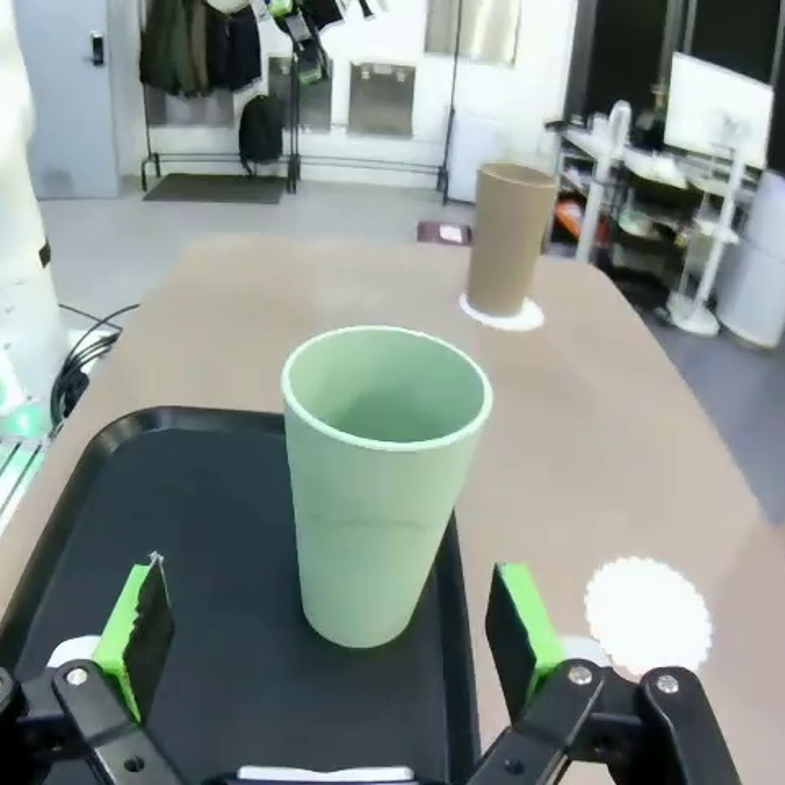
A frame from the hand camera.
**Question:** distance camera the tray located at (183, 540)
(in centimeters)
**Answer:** The depth is 36.9 centimeters.

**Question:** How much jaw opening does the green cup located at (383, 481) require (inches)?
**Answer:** Best guess: 2.9 inches.

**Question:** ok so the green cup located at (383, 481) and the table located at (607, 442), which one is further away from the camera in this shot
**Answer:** It would be the table.

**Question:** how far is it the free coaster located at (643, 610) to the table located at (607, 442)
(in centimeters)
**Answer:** They're about 17.4 centimeters apart.

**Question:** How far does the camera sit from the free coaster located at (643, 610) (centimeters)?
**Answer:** I'd say 32.9 centimeters.

